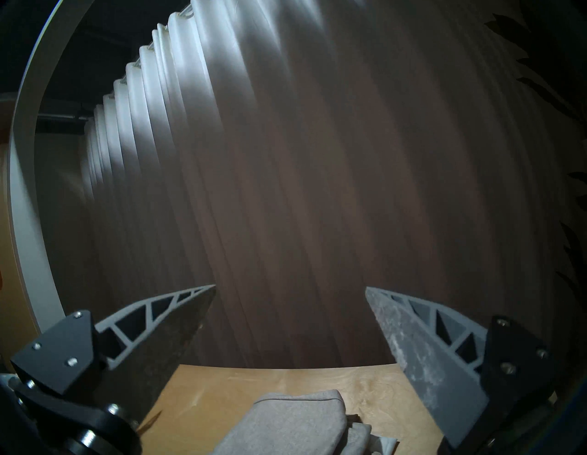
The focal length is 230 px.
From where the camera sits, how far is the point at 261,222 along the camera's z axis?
113.6 centimetres

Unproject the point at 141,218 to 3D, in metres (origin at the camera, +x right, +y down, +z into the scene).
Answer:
(-1.112, -0.060, 1.580)

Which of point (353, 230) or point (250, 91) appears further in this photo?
point (250, 91)

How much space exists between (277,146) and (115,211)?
5.291 ft

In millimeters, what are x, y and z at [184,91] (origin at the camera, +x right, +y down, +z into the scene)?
(-659, -840, 1277)

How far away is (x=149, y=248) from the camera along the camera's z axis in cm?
157.3

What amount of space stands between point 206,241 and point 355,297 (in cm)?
89.5

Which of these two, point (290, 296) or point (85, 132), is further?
point (85, 132)

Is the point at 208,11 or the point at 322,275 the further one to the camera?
the point at 208,11

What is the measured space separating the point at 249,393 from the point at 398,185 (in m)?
0.839

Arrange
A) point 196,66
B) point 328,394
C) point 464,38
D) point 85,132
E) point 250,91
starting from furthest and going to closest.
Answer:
point 85,132 > point 196,66 > point 250,91 > point 464,38 > point 328,394

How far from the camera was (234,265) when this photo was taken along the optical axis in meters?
1.252

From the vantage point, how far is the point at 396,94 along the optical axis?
79.8cm

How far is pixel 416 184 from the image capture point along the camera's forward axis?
2.671 ft

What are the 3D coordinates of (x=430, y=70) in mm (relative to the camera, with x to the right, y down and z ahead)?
(534, -594, 729)

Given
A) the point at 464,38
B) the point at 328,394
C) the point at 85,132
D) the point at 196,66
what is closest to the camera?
the point at 328,394

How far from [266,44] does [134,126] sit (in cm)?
119.1

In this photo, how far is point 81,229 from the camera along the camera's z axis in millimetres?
1955

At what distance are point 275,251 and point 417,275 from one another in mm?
644

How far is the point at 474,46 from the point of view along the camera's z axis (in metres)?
0.629

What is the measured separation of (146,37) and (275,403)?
4.400 m

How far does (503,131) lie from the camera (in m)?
0.649

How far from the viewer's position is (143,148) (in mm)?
1494
